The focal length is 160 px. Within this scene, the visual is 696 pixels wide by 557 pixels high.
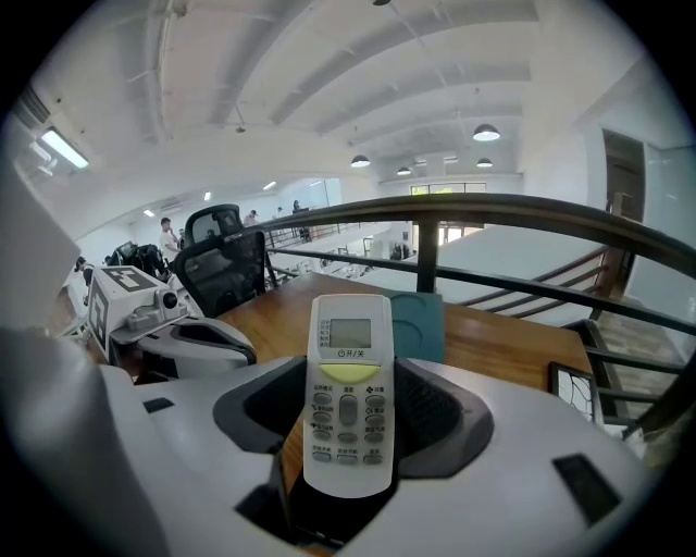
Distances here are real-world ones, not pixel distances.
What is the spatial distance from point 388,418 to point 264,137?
5.28 m

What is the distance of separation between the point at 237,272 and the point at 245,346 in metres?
0.81

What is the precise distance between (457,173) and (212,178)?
7.29m

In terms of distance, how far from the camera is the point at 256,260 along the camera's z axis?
2.846 ft

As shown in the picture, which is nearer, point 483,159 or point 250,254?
point 250,254

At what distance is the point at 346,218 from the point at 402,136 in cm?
537.6

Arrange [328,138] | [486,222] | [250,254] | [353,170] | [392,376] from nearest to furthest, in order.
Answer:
[392,376] → [486,222] → [250,254] → [328,138] → [353,170]

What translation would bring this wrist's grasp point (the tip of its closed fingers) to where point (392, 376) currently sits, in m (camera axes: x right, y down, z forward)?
(0.035, 0.011, -0.009)

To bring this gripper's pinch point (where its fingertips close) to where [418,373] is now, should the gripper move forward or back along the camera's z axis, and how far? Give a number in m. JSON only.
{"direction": "back", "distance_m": 0.028}

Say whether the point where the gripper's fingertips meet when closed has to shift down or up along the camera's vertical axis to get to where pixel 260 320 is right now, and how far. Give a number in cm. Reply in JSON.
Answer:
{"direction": "down", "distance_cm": 7.5}

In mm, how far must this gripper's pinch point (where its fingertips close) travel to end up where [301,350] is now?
273

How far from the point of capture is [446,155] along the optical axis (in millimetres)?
4067

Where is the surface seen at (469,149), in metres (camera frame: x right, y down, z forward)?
(3.746, -4.026, 3.676)

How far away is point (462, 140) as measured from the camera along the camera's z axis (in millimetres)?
3447

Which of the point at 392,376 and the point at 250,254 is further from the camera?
the point at 250,254

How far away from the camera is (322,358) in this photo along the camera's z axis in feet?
0.34

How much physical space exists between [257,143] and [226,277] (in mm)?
4549

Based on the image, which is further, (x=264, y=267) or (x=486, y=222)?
(x=264, y=267)

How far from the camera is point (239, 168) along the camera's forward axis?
10.664 ft

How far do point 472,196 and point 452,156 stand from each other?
5.99 metres

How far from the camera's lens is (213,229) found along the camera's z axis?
580mm

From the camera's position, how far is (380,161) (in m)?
4.88

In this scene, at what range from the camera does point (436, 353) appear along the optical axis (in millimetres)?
210

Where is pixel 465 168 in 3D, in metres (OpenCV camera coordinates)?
(3.882, -3.674, 4.198)

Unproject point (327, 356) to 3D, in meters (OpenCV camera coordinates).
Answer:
(-0.014, 0.051, 0.103)

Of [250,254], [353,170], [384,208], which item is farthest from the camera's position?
[353,170]

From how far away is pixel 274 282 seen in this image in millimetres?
1474
